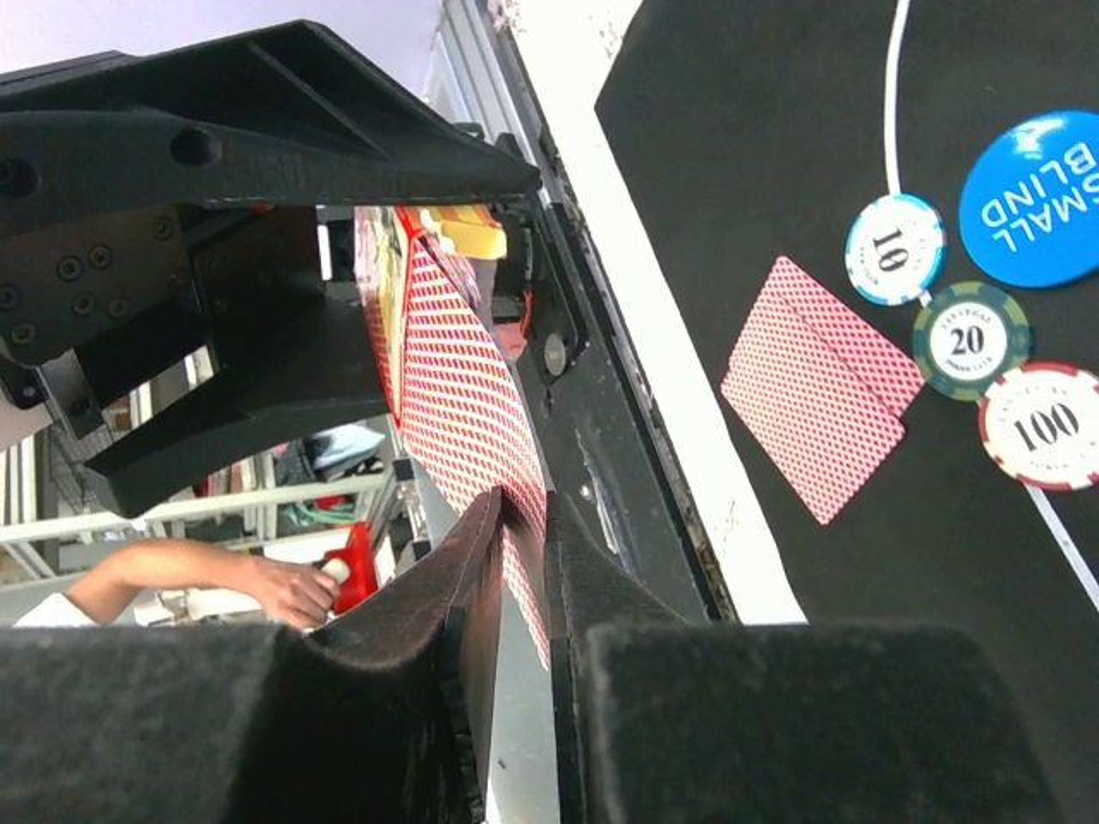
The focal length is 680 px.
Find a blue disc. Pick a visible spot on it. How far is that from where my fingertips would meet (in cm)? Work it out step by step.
Where the fingertips would meet: at (528, 505), depth ≈ 14.9 cm
Blue disc: at (1027, 210), depth ≈ 20.3 cm
Forward = object depth - fingertip depth = 20.3 - 14.9 = 5.4 cm
Right of the fingertips ≈ 15.0 cm
Down from the fingertips ≈ -8.3 cm
Total distance = √(forward² + right² + down²) = √(5.4² + 15.0² + (-8.3)²) = 18.0 cm
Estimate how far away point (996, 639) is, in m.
0.23
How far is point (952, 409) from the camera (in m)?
0.24
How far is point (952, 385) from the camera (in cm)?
23.4
